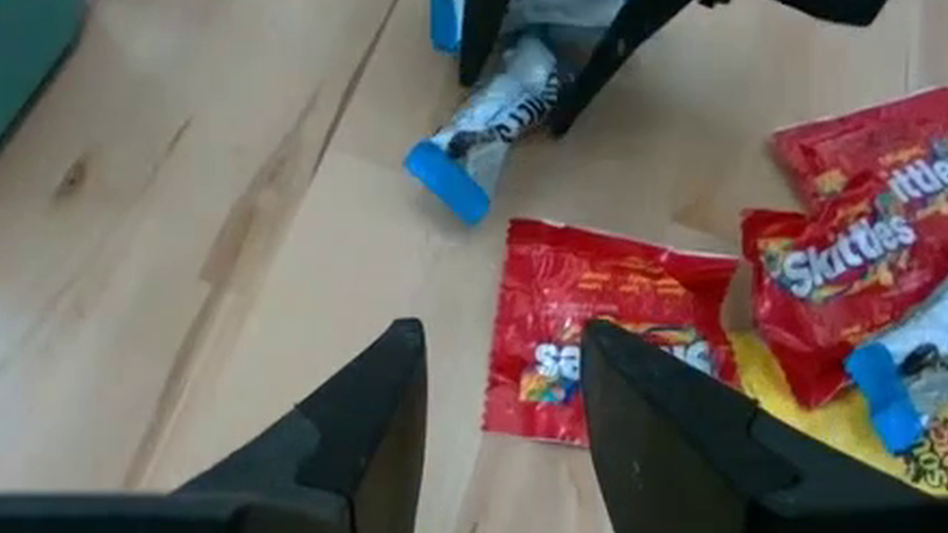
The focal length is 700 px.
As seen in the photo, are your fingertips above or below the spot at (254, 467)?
In the photo, the fingertips are above the spot at (254, 467).
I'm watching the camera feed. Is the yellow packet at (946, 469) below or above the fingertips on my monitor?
In the image, the yellow packet at (946, 469) is below the fingertips.
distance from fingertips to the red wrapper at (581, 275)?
About 12.7 cm straight-line.
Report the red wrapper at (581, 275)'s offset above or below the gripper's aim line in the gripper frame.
It's 3.9 cm down in the gripper's frame.
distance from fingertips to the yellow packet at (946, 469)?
About 18.2 cm straight-line.
